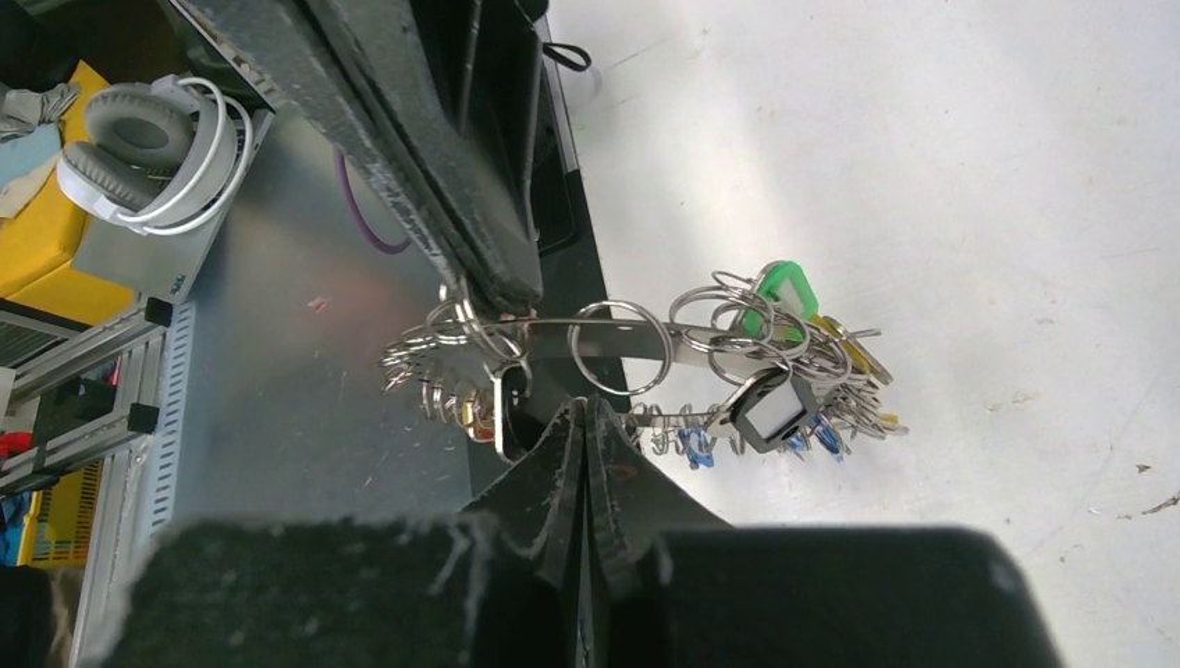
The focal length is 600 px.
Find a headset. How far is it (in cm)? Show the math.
Pixel: (153, 174)
Endpoints: (123, 225), (196, 76)
Apparent size = √((196 - 123)² + (225 - 76)²) = 166 px
Real size ≈ 18.2 cm
Distance from the camera = focal length · real size / apparent size = 600 · 18.2 / 166 = 65.8 cm
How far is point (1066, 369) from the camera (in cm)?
29.1
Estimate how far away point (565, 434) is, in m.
0.114
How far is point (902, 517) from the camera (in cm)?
30.0
